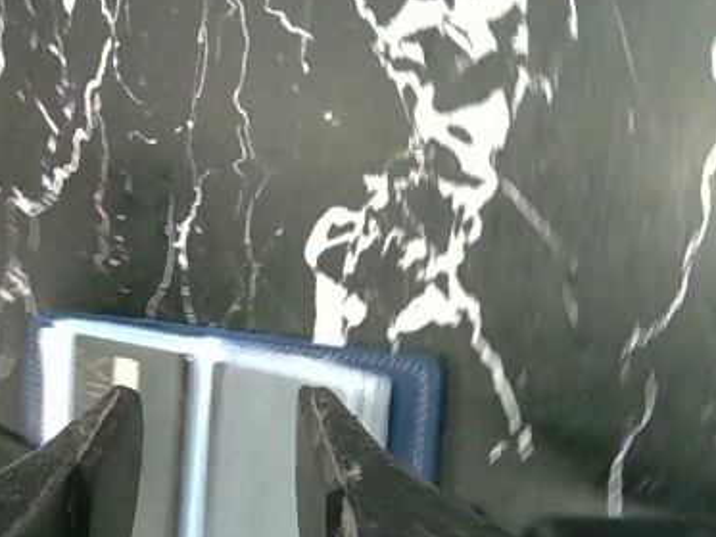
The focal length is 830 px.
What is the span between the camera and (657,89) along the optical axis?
214 mm

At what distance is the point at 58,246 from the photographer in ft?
1.025

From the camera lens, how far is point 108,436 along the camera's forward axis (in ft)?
0.377

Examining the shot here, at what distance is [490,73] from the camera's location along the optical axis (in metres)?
0.234

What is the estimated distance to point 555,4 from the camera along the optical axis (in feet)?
0.741

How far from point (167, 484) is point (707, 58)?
20.7cm

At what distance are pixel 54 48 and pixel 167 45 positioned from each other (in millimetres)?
58

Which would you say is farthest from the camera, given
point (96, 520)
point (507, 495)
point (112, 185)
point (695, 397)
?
point (112, 185)

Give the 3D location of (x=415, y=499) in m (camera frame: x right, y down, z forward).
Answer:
(0.006, 0.025, 0.091)

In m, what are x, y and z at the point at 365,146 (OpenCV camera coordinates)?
(0.001, -0.036, 0.251)

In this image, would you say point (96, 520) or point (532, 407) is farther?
point (532, 407)

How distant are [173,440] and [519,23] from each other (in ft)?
0.560

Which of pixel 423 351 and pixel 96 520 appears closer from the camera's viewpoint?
pixel 96 520

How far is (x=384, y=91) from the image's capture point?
9.78 inches

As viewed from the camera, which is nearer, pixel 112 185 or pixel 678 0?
pixel 678 0

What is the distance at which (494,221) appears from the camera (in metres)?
0.233

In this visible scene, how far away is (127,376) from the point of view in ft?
0.945

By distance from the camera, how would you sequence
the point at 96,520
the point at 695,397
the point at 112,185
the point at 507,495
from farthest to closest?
the point at 112,185 > the point at 507,495 > the point at 695,397 > the point at 96,520

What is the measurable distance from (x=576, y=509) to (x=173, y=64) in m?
0.191

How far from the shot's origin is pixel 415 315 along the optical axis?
24.3 cm

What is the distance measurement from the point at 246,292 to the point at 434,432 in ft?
0.253

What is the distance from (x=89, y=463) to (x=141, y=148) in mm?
208

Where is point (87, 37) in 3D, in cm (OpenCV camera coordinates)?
(-10.2, -8.7, 30.6)
